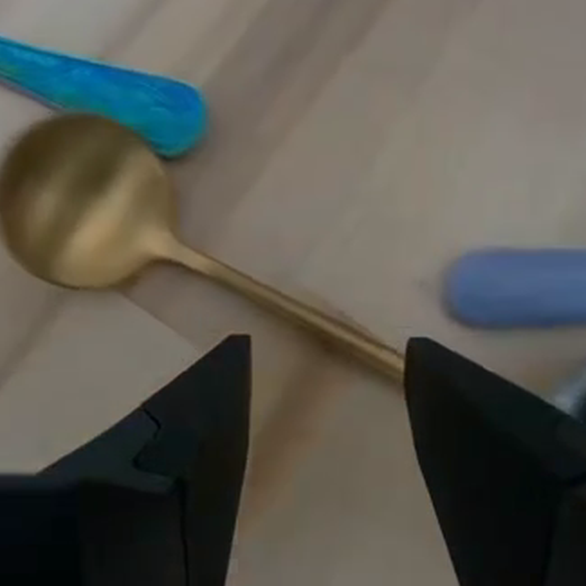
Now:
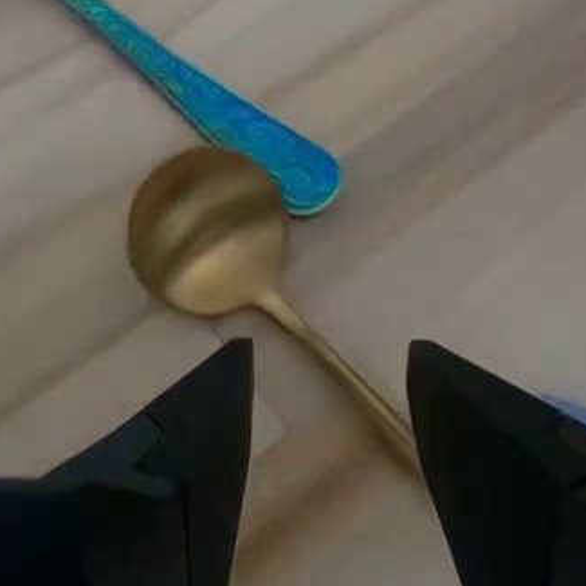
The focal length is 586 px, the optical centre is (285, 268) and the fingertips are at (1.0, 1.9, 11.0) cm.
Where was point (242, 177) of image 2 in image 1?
[101, 136]
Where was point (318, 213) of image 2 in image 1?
[192, 148]
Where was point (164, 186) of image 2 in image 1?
[17, 170]
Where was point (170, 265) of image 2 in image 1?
[54, 248]
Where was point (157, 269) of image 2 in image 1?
[41, 255]
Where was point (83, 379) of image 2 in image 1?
[18, 385]
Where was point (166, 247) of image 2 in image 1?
[44, 231]
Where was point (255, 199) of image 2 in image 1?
[120, 154]
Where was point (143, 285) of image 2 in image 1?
[36, 276]
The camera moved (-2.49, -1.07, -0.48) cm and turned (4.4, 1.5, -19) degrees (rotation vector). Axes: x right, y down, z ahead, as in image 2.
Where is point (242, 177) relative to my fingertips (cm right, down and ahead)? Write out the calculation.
Match in image 1: (101, 136)
Lens distortion: small
Without the rotation = (101, 136) rotated by (-4.4, -1.5, 19) degrees = (133, 127)
Disparity in x = 133 − 242 = -109 px
Pixels from centre = 133 − 285 = -152 px
Depth = (focal length × move right − pixels from centre × move ahead) / disparity = (586 × (-2.49) − (-152) × (-0.48)) / (-109) = (-1459.14 − 72.96) / (-109) = -1532.1 / (-109) = 14.1 cm
Right of the camera = (x − centre x) × depth / focal length = (242 − 285) × 14.1 / 586 = -1.0 cm
Down from the camera = (y − centre y) × depth / focal length = (177 − 268) × 14.1 / 586 = -2.2 cm
From the fingertips = (right, down, depth) − fingertips = (-1.0, -2.2, 14.1) − (1.0, 1.9, 11.0) = (-2.0, -4.1, 3.1) cm
Between the fingers? no
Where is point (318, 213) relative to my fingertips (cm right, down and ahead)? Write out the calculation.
Match in image 1: (192, 148)
Lens distortion: small
Without the rotation = (192, 148) rotated by (-4.4, -1.5, 19) degrees = (214, 167)
Disparity in x = 214 − 318 = -104 px
Pixels from centre = 214 − 285 = -71 px
Depth = (focal length × move right − pixels from centre × move ahead) / disparity = (586 × (-2.49) − (-71) × (-0.48)) / (-104) = (-1459.14 − 34.08) / (-104) = -1493.22 / (-104) = 14.4 cm
Right of the camera = (x − centre x) × depth / focal length = (318 − 285) × 14.4 / 586 = 0.8 cm
Down from the camera = (y − centre y) × depth / focal length = (213 − 268) × 14.4 / 586 = -1.4 cm
From the fingertips = (right, down, depth) − fingertips = (0.8, -1.4, 14.4) − (1.0, 1.9, 11.0) = (-0.2, -3.3, 3.4) cm
Between the fingers? no
